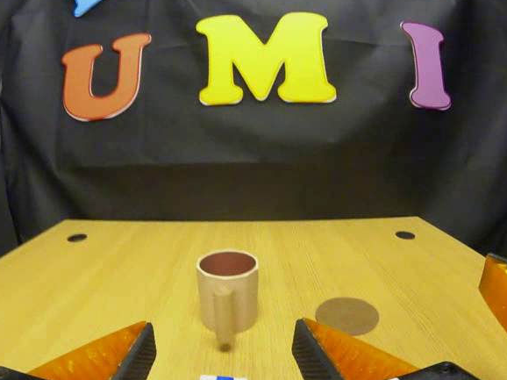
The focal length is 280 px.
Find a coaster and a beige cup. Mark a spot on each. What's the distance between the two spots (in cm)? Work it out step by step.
Coaster: at (347, 313), depth ≈ 31.3 cm
Beige cup: at (226, 268), depth ≈ 32.4 cm
Gap in the image plane ≈ 17.1 cm
Depth gap = 32.4 − 31.3 = 1.1 cm
Distance = √(gap in the image plane² + depth gap²) = √(17.1² + 1.1²) = 17.1 cm
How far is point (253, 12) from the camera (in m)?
0.545
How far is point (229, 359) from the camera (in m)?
0.256
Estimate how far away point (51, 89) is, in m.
0.628
